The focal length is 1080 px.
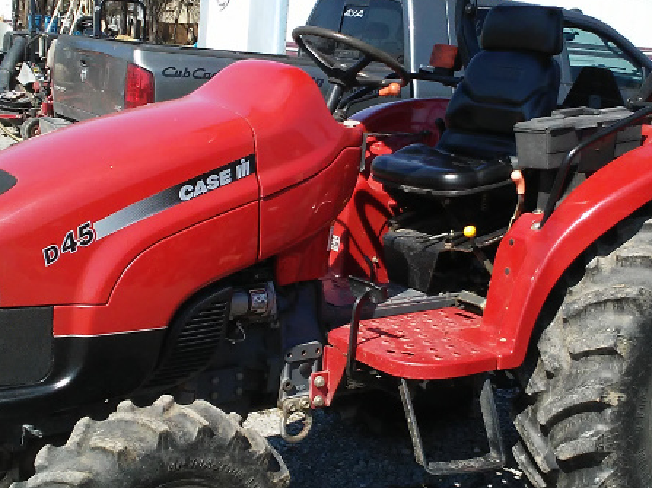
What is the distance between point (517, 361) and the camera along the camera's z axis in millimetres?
3239

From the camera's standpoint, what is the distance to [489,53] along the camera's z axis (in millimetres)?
4027

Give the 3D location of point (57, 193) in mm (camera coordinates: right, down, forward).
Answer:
(-647, -124, 2611)

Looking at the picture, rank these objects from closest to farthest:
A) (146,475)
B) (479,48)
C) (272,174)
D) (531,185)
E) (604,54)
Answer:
(146,475), (272,174), (531,185), (479,48), (604,54)

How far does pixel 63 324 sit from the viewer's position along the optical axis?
2.63 meters

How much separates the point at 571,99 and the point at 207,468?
2346 mm

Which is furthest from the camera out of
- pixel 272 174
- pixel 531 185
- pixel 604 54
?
pixel 604 54

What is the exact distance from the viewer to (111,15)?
29552mm

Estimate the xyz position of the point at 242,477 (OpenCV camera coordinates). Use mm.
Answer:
(-200, 563, 2619)

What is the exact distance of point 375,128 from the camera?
4386 millimetres

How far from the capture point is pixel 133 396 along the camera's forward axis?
112 inches

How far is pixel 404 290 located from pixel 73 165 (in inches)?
57.0

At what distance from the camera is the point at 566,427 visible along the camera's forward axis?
10.2ft

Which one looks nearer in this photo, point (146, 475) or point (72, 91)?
point (146, 475)

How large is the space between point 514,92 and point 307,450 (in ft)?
5.19

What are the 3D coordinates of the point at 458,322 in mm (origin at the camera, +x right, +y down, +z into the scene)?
(427, 253, 3480)

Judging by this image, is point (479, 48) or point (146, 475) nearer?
point (146, 475)

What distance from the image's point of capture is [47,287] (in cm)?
259

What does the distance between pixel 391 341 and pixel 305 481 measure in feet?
3.18

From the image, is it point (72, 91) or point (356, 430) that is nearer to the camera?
point (356, 430)

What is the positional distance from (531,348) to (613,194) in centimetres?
55

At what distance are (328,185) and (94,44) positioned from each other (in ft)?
20.0

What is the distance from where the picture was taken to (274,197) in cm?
291
